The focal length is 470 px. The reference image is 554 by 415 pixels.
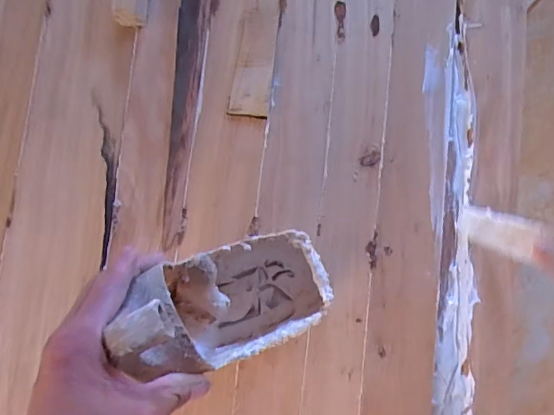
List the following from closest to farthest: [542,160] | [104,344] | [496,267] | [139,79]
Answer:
[104,344], [496,267], [139,79], [542,160]

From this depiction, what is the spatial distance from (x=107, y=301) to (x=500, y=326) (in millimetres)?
385

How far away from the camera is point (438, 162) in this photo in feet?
1.648

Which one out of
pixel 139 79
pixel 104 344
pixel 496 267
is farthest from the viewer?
pixel 139 79

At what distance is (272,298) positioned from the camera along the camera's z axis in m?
0.494

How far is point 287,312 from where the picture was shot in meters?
0.491

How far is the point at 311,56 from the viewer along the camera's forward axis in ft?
1.725

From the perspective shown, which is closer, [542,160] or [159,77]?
[159,77]

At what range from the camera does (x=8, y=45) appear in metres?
0.551

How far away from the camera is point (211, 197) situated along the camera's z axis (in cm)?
51.5

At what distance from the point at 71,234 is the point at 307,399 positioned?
1.007 feet

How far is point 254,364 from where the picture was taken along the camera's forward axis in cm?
49.4

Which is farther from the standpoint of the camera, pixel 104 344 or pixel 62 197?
pixel 62 197

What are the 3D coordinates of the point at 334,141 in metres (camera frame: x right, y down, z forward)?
(0.062, -0.072, 0.513)

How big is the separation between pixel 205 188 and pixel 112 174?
0.109 m

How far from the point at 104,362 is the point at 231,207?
248 millimetres

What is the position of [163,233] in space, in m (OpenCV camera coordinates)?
(-0.123, 0.028, 0.513)

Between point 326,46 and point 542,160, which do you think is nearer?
point 326,46

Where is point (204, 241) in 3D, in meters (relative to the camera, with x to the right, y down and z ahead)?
(-0.078, 0.036, 0.507)

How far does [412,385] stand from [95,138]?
42.9 cm

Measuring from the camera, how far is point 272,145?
0.517m

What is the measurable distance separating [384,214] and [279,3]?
0.871ft

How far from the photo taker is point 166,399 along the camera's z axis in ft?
1.006
